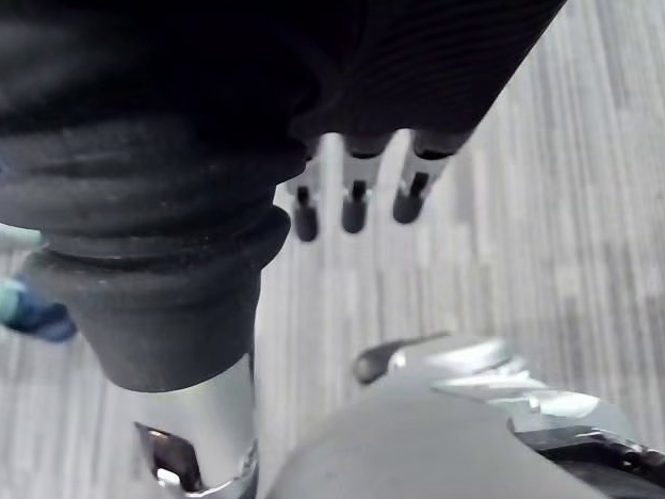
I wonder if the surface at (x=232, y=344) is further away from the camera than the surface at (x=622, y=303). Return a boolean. false
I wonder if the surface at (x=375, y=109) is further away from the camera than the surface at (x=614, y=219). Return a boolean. false
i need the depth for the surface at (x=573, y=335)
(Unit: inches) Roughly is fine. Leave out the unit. 19
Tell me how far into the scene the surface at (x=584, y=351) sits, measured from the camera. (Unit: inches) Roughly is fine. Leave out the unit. 19
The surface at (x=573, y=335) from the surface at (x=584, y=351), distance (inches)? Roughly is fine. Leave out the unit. 1
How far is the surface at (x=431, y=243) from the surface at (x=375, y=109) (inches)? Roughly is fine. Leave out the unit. 21
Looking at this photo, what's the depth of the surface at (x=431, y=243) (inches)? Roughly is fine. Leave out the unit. 23
